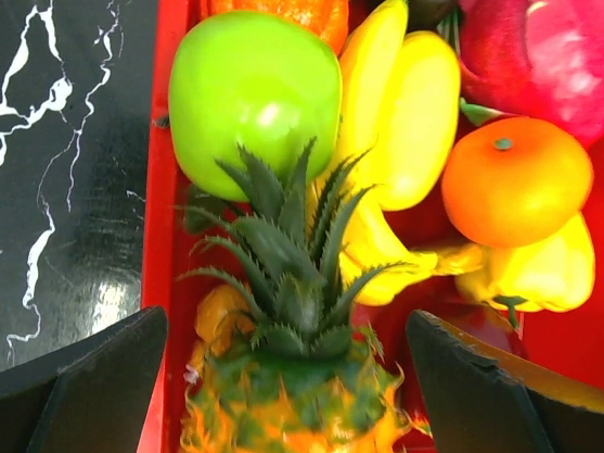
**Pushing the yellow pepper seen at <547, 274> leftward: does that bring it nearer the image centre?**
yes

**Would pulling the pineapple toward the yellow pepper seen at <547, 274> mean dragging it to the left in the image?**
no

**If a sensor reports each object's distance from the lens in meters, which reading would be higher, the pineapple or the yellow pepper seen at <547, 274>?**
the yellow pepper

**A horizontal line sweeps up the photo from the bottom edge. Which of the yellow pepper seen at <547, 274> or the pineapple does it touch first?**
the pineapple

